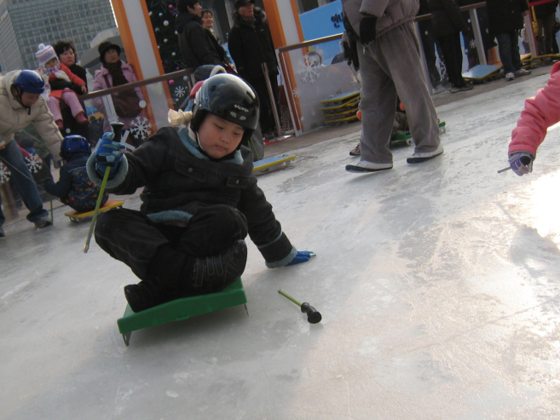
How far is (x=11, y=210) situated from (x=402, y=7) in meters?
4.18

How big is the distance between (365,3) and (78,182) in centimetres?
273

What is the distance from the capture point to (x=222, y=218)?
2180 mm

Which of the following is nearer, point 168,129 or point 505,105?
point 168,129

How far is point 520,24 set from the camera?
914cm

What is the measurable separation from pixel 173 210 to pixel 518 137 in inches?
58.5

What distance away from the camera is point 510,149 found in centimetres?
270

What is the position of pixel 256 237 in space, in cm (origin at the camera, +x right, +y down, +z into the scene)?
(-11, 12, 265)

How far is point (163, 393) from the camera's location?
1.73 metres

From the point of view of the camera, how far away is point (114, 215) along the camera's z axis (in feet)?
7.17

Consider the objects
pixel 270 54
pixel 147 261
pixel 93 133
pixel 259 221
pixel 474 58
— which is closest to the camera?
pixel 147 261

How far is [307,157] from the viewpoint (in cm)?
604

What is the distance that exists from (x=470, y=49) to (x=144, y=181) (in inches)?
336

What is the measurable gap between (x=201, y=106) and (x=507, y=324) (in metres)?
1.25

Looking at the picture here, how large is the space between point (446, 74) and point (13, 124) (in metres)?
6.45

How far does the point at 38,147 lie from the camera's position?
6037 mm

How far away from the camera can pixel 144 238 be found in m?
2.14

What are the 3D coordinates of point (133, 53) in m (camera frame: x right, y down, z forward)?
(-1.94, -2.07, 8.00)

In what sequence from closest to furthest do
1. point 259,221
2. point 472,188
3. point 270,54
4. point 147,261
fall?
point 147,261 → point 259,221 → point 472,188 → point 270,54

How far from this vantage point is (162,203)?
2.34m

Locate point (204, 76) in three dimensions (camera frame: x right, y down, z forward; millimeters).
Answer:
(-628, -1112, 5081)

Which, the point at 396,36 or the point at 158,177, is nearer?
the point at 158,177
